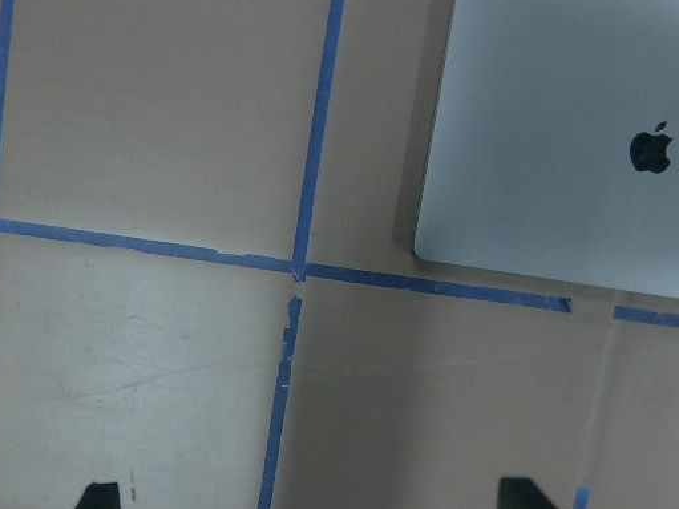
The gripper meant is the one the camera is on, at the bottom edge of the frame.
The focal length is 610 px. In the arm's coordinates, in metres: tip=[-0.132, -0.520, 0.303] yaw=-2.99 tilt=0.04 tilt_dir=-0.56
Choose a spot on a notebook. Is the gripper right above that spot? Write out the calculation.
Notebook: pixel (561, 122)
Where the gripper would land: (285, 316)
Error right in the picture ≈ 0.195 m
Error up in the picture ≈ 0.140 m
Picture right, in the arm's axes = (cos(yaw), sin(yaw)) = (cos(-2.99), sin(-2.99)) = (-0.989, -0.151)
Picture up, in the arm's axes = (-sin(yaw), cos(yaw)) = (0.151, -0.989)
Move = error right × picture right + error up × picture up = 0.195 × (-0.989, -0.151) + 0.140 × (0.151, -0.989) = (-0.172, -0.168) m
New position = tip + move = (-0.132, -0.520) + (-0.172, -0.168) = (-0.304, -0.688) m
Length of the move = √((-0.172)² + (-0.168)²) = 0.240 m
Lined up (within 0.02 m)? 0.240 ≥ 0.02, so no
